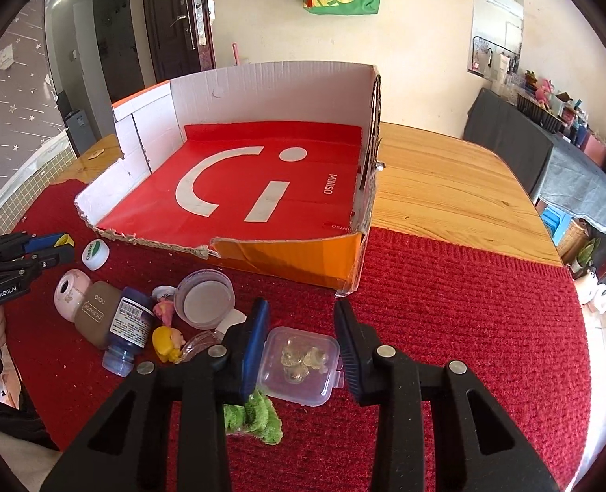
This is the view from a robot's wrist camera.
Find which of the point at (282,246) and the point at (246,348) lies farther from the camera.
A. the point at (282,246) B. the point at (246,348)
A
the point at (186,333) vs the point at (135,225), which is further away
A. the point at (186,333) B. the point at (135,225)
B
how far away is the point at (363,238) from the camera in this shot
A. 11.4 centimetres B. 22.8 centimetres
A
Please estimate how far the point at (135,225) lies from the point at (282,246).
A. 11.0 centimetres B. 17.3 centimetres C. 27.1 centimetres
B
